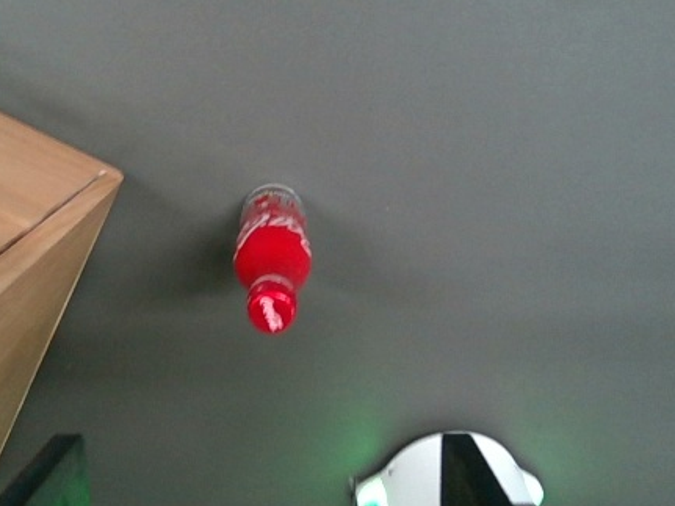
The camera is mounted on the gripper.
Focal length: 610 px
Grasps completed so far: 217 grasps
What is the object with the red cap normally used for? It is normally used for holding a drink.
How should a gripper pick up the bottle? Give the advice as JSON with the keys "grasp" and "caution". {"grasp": "close the fingers around the sides of the body", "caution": "grip gently and keep it upright so it doesn't tip over"}
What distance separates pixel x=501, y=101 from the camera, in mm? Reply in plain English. Roughly 491 mm from the viewpoint.
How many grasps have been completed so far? So far, 217 grasps have been completed.
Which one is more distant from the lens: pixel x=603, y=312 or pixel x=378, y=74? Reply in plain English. Pixel x=603, y=312 is the farther one.
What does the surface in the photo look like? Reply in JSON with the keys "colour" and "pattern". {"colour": "grey", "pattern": "plain"}
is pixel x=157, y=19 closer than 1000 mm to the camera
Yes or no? Yes.
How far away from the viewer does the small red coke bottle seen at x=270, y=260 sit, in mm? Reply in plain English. Its depth is about 372 mm.
